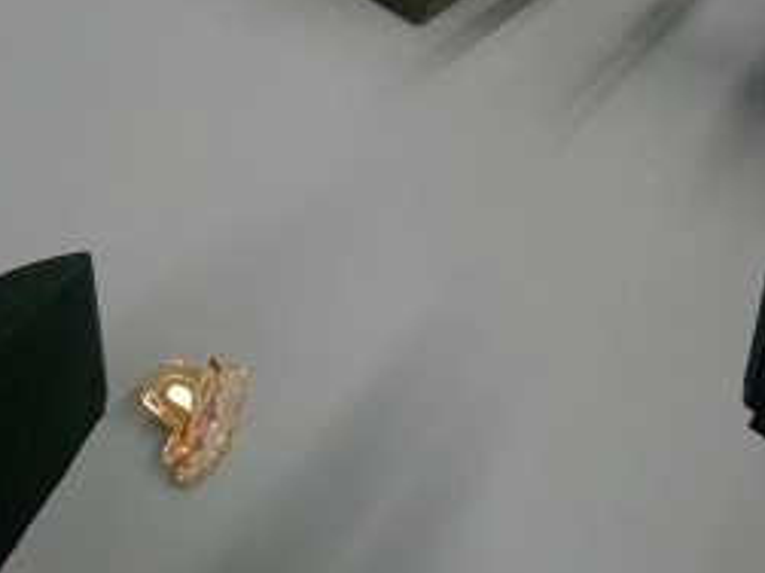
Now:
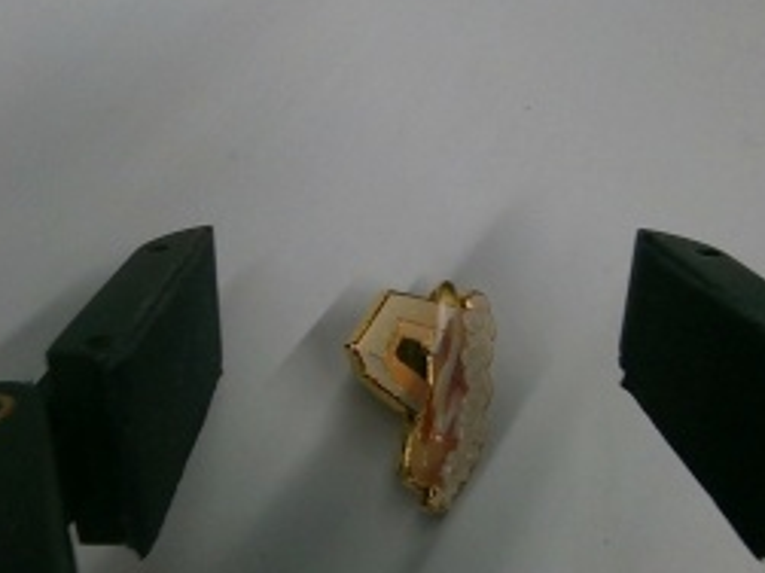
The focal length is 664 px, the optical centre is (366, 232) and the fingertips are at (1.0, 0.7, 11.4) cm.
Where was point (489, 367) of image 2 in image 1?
[238, 409]
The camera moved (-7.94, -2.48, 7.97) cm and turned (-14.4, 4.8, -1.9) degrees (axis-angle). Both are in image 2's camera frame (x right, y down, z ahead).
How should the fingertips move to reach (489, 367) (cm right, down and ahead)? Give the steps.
Same point in image 1: (238, 409)
Lens distortion: small
Without the rotation = (238, 409) rotated by (14.4, -4.8, 1.9) degrees = (181, 235)
Parallax in x = 181 - 489 = -308 px
Pixels from centre = 181 - 366 = -185 px
Depth = (focal length * move right - pixels from centre * move ahead) / parallax = (664 * (-7.94) - (-185) * 7.97) / (-308) = (-5272.16 - (-1474.45)) / (-308) = -3797.71 / (-308) = 12.3 cm
Right of the camera = (x - centre x) * depth / focal length = (489 - 366) * 12.3 / 664 = 2.3 cm
Down from the camera = (y - centre y) * depth / focal length = (367 - 232) * 12.3 / 664 = 2.5 cm
Offset = (right, down, depth) - fingertips = (2.3, 2.5, 12.3) - (1.0, 0.7, 11.4) = (1.3, 1.8, 0.9) cm
Between the fingers? no
